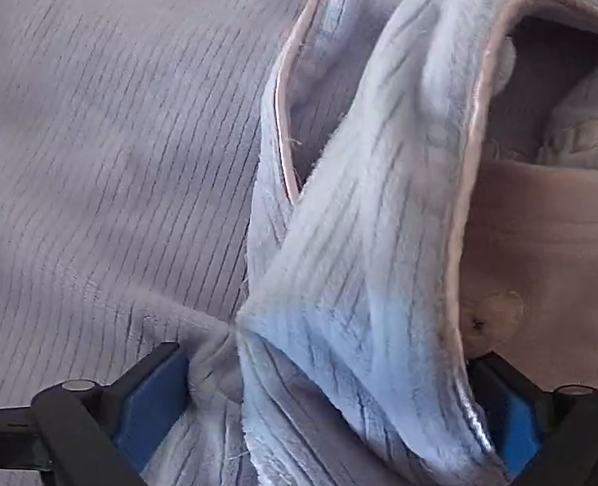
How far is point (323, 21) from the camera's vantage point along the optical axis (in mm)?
173

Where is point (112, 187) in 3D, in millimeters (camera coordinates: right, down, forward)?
(-57, -16, 178)

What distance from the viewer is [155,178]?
182 mm

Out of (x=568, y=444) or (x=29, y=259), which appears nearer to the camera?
(x=568, y=444)

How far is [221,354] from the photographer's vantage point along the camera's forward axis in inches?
6.29

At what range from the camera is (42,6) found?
19.3 centimetres

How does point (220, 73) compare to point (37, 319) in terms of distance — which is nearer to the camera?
point (37, 319)

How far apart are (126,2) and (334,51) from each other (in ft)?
0.273

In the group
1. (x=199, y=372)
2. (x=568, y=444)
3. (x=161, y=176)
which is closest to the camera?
(x=568, y=444)

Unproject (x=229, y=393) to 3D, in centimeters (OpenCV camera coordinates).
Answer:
(-1.8, 3.9, 15.5)

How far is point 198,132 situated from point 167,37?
3.8cm

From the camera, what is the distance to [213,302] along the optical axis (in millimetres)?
172

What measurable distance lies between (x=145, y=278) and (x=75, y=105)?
2.40 inches

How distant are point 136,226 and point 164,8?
3.25 inches

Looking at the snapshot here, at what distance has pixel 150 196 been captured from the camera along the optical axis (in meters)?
0.180

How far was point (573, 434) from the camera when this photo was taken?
0.082 m

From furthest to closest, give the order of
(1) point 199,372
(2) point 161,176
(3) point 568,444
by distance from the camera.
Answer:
1. (2) point 161,176
2. (1) point 199,372
3. (3) point 568,444

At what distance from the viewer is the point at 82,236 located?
170mm

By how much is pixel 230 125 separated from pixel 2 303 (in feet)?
0.298

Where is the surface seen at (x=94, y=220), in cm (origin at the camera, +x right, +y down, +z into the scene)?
(-6.0, -0.6, 17.2)

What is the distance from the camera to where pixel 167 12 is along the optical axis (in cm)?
20.1

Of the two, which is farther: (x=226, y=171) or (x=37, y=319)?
(x=226, y=171)

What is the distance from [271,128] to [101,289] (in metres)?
0.066
